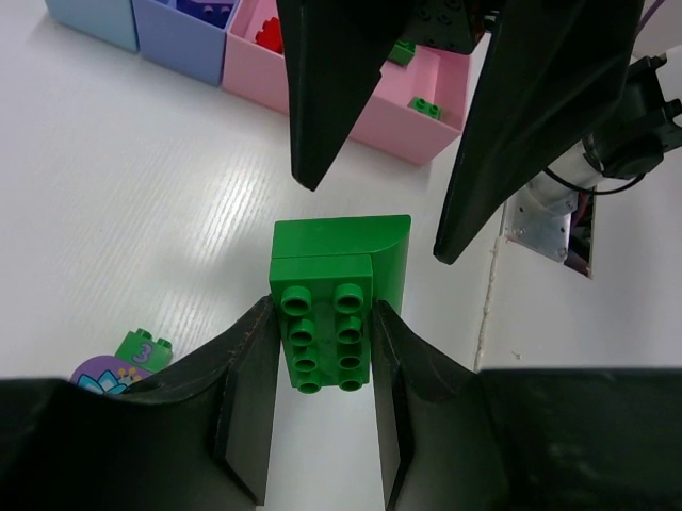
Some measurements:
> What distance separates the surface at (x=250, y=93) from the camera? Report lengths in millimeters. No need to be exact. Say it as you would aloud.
three hundred ninety-one millimetres
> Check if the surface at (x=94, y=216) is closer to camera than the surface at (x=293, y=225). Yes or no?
no
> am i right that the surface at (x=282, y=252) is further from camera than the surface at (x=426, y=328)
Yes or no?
no
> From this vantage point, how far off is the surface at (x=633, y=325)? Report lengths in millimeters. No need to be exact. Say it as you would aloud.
four hundred eighty-nine millimetres
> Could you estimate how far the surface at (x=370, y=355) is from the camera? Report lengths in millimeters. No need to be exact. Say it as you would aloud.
one hundred fifty-one millimetres
